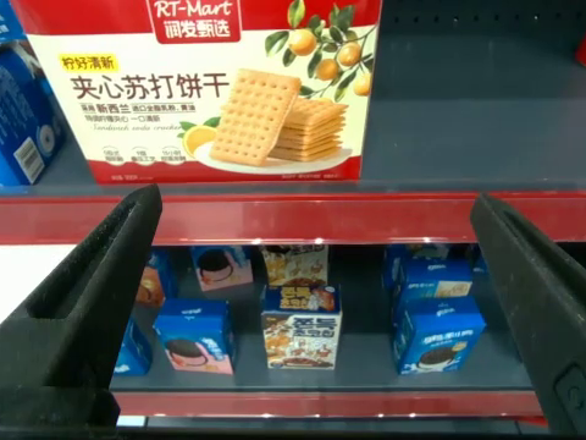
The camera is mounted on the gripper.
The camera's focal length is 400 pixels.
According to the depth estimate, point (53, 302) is 8 centimetres from the camera.
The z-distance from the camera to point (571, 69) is 43 centimetres.
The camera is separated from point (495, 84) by 41 centimetres.
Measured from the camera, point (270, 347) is 59 centimetres away.
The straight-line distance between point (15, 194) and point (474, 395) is 64 centimetres.
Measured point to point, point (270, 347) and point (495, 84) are 44 centimetres apart.
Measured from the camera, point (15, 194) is 30 centimetres away.
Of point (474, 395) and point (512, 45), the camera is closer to point (512, 45).
